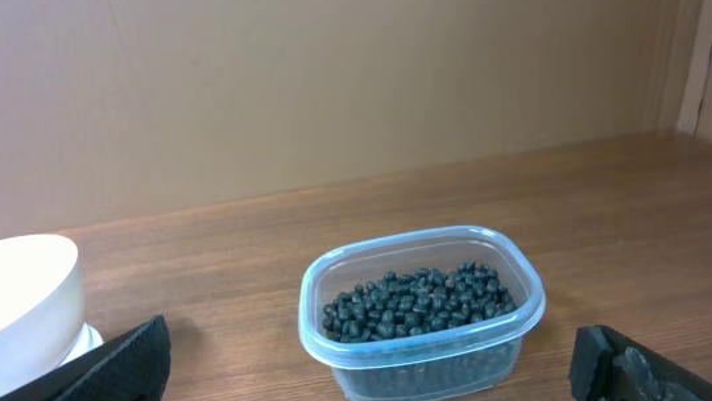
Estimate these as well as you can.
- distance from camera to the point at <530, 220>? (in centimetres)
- approx. 47.2 centimetres
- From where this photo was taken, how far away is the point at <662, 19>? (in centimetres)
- approx. 56.3 centimetres
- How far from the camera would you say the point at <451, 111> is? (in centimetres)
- approx. 60.3 centimetres
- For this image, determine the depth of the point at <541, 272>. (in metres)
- approx. 0.392 metres
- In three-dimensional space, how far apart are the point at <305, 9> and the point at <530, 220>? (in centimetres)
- approx. 37.3 centimetres
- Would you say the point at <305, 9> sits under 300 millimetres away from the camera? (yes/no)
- no
